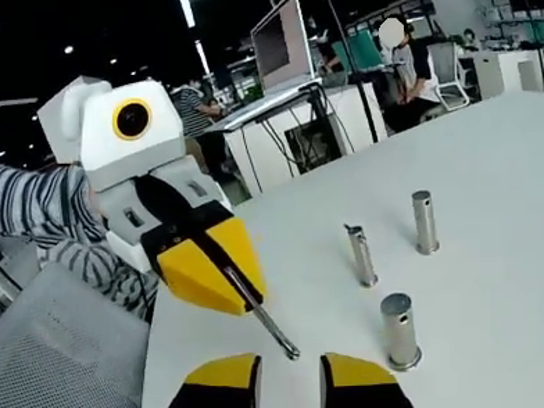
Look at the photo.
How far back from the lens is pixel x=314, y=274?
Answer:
I'd estimate 0.317 m.
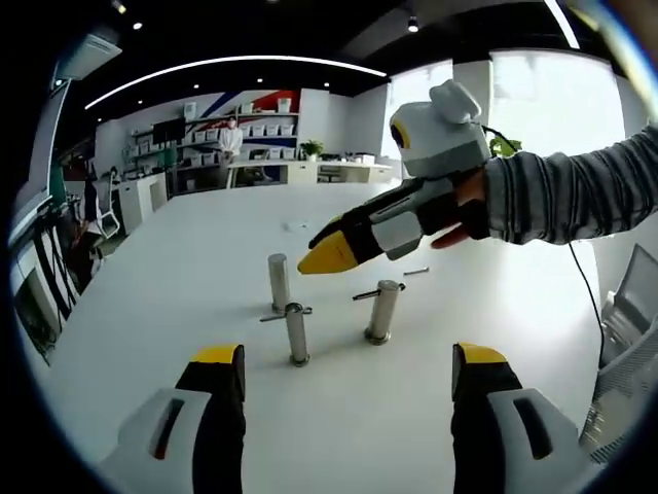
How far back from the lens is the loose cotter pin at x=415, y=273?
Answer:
I'd estimate 0.329 m.
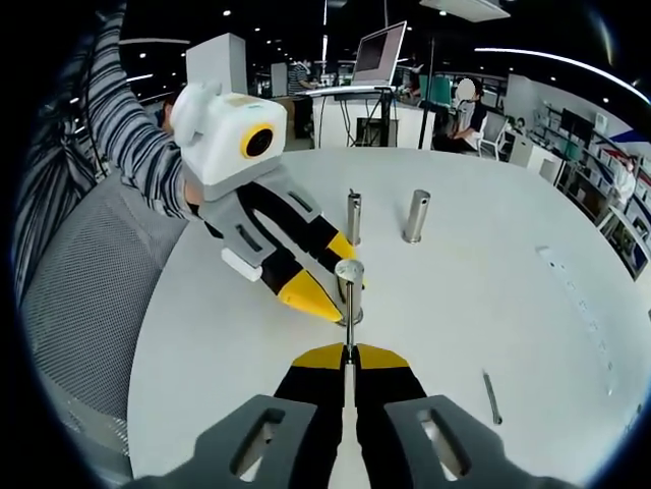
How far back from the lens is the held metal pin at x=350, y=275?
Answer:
I'd estimate 0.138 m.
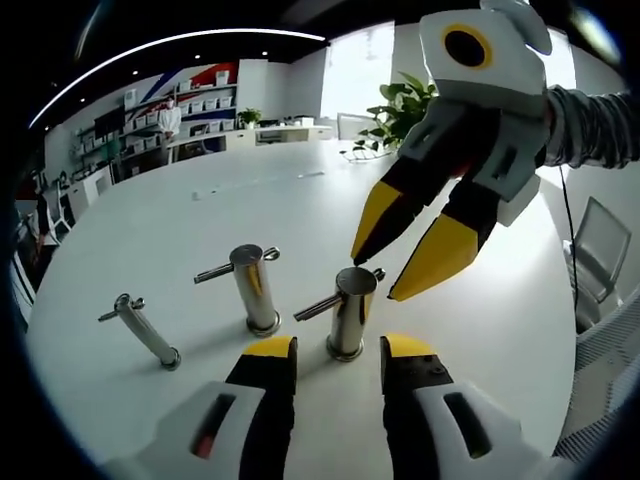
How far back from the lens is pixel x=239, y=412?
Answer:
I'd estimate 0.044 m.
